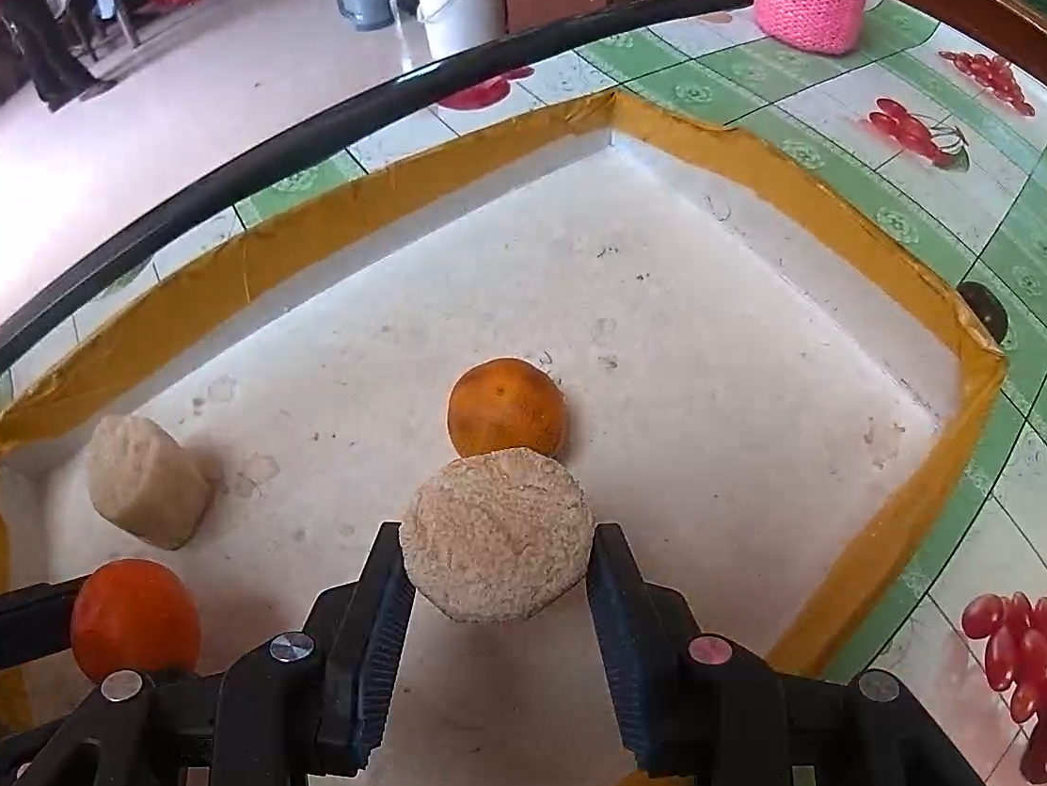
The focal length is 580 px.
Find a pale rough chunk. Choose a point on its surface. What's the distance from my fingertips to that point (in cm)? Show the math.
Where the fingertips would meet: at (498, 549), depth ≈ 12.9 cm
Pale rough chunk: at (497, 536), depth ≈ 10.4 cm
Ahead = object depth - fingertip depth = 10.4 - 12.9 = -2.5 cm
Right of the fingertips ≈ 0.0 cm
Down from the fingertips ≈ -1.0 cm
Total distance = √(ahead² + right² + down²) = √((-2.5)² + 0.0² + (-1.0)²) = 2.7 cm
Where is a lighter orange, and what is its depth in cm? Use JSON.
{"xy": [506, 409], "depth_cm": 14.6}
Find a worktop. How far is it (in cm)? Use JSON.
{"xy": [978, 546], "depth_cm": 13.4}
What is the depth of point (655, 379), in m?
0.176
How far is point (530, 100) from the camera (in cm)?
26.4
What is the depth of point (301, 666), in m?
0.074
